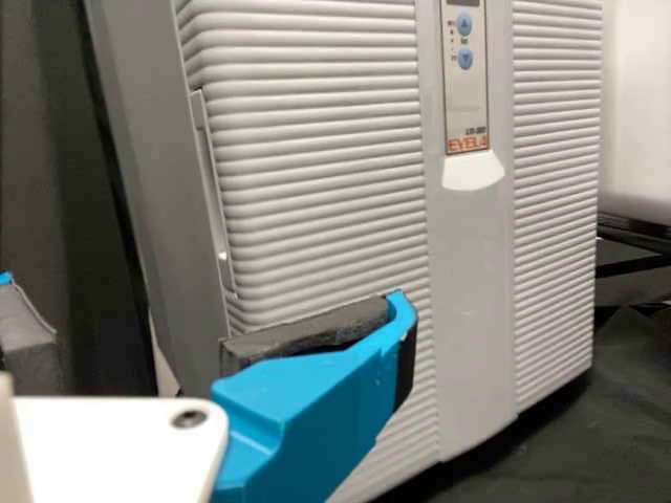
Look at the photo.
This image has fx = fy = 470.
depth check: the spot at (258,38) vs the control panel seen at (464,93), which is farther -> My answer is the control panel seen at (464,93).
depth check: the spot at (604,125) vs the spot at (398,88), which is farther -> My answer is the spot at (604,125).
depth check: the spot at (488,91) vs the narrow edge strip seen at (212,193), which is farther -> My answer is the spot at (488,91).
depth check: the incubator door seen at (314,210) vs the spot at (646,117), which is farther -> My answer is the spot at (646,117).
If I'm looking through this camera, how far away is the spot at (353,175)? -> It's about 26.8 centimeters away.
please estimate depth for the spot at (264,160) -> About 24.0 centimeters.
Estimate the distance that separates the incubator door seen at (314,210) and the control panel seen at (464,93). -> That's roughly 13.2 centimeters.
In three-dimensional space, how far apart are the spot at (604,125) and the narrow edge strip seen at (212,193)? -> 37.8 centimeters or so.
